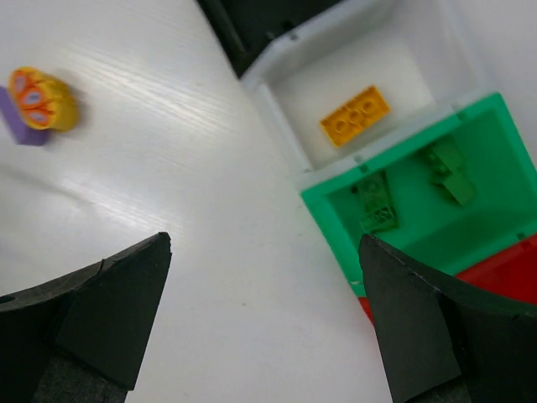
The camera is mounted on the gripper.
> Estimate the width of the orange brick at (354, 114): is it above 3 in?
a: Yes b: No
b
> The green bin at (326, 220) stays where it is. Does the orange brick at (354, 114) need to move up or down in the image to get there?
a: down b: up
a
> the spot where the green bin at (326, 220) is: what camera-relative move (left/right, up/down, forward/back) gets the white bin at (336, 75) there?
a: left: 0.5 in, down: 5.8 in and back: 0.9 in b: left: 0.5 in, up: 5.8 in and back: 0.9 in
a
